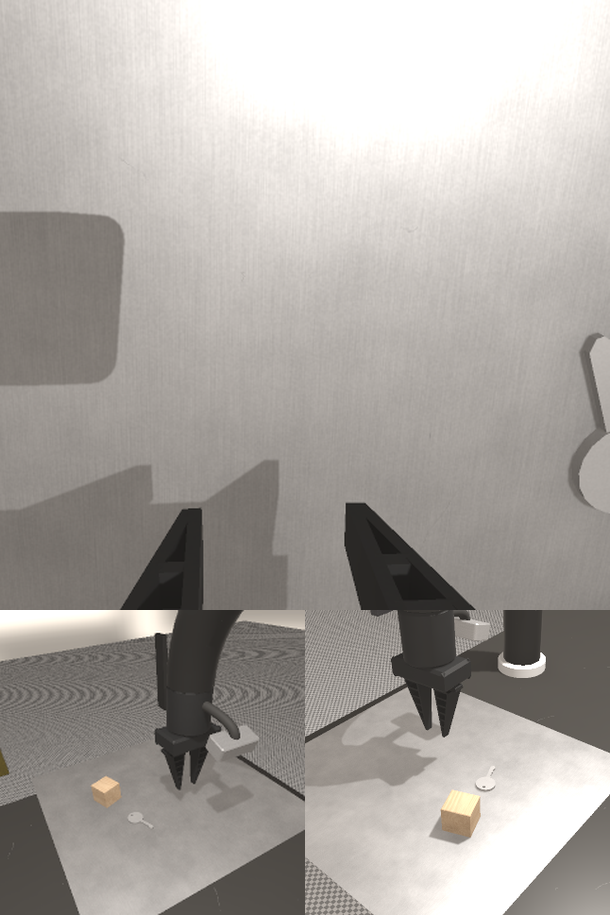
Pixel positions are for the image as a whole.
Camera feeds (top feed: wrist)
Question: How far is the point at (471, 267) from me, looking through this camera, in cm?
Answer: About 16.2cm from the camera.

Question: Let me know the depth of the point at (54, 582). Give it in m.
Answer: 0.171m or so.

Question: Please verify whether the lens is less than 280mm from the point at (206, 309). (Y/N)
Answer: Y

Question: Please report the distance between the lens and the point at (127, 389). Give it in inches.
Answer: About 6.2in from the camera.

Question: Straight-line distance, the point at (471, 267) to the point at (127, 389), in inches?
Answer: Straight line: 3.4in.

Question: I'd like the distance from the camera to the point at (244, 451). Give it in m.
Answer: 0.167m or so.

